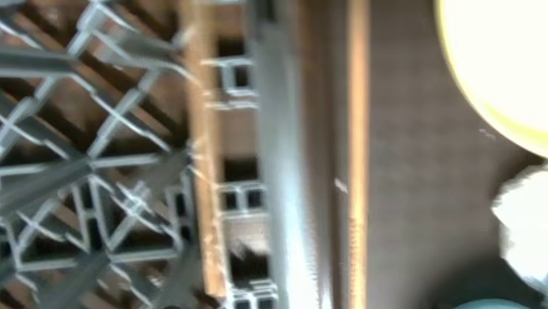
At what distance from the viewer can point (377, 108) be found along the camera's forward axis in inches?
9.16

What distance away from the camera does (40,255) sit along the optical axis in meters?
0.240

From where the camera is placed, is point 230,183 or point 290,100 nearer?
point 290,100

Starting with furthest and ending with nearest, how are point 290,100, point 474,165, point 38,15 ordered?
1. point 474,165
2. point 38,15
3. point 290,100

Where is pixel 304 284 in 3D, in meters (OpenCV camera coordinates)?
(0.012, 0.049, 0.151)

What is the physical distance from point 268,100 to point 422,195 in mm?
145

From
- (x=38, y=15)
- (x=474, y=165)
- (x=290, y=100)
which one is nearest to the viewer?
(x=290, y=100)

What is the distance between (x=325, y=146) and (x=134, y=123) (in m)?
0.105

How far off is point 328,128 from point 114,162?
4.65 inches

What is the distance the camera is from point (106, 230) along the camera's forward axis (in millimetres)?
230

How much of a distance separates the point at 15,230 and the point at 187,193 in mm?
97

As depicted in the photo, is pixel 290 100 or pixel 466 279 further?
pixel 466 279

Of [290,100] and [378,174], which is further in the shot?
[378,174]

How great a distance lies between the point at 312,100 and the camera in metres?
0.230

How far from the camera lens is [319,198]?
0.791ft

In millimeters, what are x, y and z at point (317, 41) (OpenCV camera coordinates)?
(24, -61, 225)

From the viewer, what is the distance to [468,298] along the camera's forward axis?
10.06 inches

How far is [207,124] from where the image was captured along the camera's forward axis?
21.6cm

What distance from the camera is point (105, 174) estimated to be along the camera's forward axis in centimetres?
22.7

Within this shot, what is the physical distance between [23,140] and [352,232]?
7.47 inches

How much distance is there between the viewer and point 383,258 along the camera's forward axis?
249 mm

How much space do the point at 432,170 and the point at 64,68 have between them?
208 mm

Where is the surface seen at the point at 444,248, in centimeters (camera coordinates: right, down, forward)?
(10.9, 6.0, 24.9)
